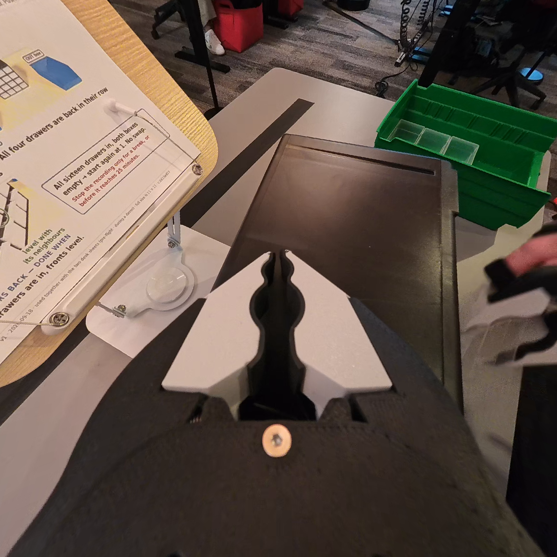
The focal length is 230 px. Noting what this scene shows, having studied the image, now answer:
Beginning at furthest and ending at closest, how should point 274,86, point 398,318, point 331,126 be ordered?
point 274,86
point 331,126
point 398,318

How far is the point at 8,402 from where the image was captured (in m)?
0.314

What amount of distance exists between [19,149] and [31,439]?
1.124 ft

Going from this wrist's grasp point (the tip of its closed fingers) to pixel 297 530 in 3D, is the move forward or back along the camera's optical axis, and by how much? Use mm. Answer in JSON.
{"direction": "back", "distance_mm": 113}

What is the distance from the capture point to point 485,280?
0.398 meters

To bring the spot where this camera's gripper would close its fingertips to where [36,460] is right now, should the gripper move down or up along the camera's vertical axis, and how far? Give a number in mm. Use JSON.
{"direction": "down", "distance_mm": 239}

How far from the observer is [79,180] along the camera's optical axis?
20.8 centimetres

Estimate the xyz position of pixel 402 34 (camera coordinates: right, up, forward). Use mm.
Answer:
(914, 1797, 1718)

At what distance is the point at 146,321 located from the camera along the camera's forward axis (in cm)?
36.1

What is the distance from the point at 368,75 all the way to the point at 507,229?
231.0cm

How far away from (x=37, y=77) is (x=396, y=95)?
243.7 cm

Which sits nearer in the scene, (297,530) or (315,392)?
(297,530)

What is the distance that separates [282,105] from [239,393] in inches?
29.24

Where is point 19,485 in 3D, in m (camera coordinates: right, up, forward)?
(-0.306, -0.244, 0.276)

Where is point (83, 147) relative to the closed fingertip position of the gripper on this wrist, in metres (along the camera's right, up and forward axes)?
(-0.176, 0.103, 0.059)

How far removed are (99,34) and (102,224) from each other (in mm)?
183

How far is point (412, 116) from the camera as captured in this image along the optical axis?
1.735 ft

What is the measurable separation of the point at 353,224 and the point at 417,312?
7.6 centimetres

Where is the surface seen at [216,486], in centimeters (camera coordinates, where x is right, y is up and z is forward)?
(-1.1, -3.8, 4.3)

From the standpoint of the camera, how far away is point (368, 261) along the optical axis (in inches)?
6.42

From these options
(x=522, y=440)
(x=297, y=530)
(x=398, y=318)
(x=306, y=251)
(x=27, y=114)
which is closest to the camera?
(x=297, y=530)

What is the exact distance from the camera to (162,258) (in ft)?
1.337

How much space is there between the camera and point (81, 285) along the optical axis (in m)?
0.193

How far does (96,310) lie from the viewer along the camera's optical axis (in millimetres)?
366

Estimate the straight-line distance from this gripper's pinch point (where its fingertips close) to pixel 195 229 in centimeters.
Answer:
34.1

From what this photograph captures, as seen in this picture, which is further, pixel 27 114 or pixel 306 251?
pixel 27 114

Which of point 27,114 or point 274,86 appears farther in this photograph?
point 274,86
